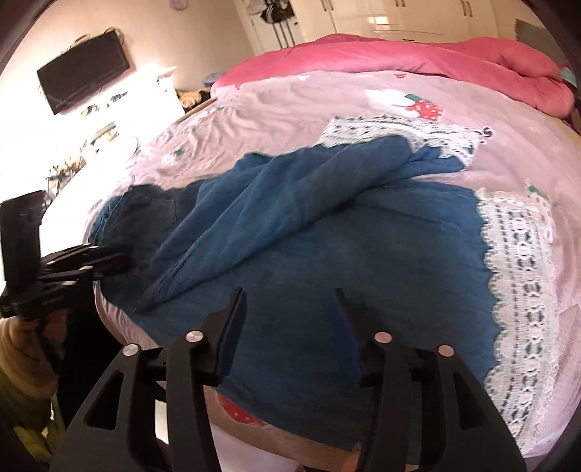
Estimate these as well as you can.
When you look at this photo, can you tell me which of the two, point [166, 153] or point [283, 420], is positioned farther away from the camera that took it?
point [166, 153]
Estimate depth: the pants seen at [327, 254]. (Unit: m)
roughly 0.147 m
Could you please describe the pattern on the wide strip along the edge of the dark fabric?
It has a dense pattern of small dark swirls and curls on a pale background.
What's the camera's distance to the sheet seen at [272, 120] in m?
roughly 0.382 m
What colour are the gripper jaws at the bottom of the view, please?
Black
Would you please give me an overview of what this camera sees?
A dark garment or cloth with a patterned pale trim is spread out on a bed. Black gripper jaws reach in from the bottom edge, and another black device is visible at the left. Cupboards and a cluttered area by the wall can be seen in the background.
